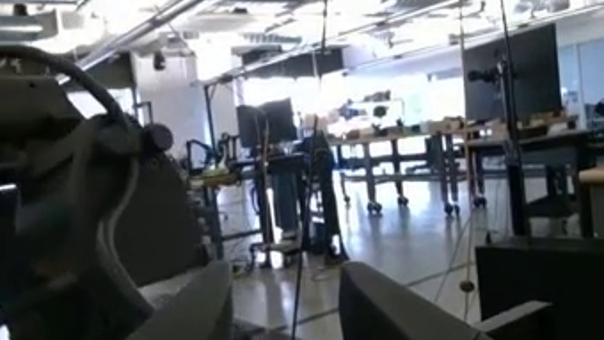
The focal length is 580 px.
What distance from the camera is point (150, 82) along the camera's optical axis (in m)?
4.956

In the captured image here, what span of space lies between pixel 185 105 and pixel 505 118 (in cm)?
298.0

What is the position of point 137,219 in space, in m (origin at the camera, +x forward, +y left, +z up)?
(0.256, 0.075, -0.023)

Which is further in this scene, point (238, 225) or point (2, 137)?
point (238, 225)

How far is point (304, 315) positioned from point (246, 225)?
1553mm

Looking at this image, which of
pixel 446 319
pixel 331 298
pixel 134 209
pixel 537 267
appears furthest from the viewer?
pixel 331 298

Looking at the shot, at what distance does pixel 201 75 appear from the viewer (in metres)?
5.099

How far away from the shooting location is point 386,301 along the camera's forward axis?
8.8 centimetres

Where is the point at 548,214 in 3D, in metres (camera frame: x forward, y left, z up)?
(3.193, -1.292, -0.239)

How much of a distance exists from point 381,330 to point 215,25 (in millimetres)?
5265

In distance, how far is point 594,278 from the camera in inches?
84.48

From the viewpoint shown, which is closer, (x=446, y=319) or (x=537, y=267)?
(x=446, y=319)

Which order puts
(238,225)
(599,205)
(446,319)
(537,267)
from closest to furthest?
(446,319)
(537,267)
(599,205)
(238,225)

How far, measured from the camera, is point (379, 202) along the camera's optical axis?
5.363 m

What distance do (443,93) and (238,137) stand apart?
178.6cm

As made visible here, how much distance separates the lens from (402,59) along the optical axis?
205.63 inches

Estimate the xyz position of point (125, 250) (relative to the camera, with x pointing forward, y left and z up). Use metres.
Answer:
(0.245, 0.078, -0.035)

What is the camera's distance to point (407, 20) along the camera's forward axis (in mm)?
5353

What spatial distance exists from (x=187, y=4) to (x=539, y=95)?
282.5 centimetres

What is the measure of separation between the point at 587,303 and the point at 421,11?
147.97 inches

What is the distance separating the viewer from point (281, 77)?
17.042ft

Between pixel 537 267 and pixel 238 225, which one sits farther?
pixel 238 225

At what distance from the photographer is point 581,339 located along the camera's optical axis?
7.148 ft
